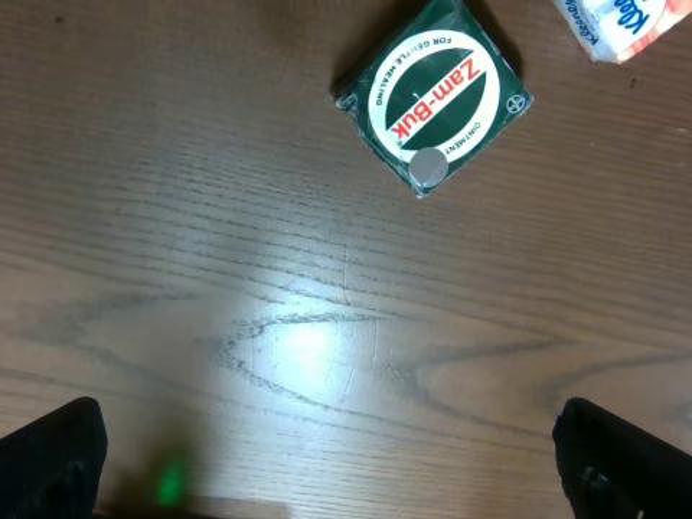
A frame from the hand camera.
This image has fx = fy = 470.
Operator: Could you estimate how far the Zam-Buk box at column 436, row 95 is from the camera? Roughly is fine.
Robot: It's about 20 cm away.
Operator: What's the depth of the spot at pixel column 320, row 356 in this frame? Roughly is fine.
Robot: Roughly 28 cm from the viewpoint.
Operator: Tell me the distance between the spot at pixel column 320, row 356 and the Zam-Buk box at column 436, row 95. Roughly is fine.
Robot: About 16 cm.
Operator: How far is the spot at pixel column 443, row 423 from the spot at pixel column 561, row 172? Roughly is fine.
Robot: Straight line: 17 cm.
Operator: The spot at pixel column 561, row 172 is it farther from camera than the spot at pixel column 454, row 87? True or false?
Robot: true
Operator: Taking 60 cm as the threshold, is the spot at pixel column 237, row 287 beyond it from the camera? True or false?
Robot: false
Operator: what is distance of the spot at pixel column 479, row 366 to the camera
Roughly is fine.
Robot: It's 29 cm away.
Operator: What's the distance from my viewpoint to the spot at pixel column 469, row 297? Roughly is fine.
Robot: The spot at pixel column 469, row 297 sits about 27 cm away.
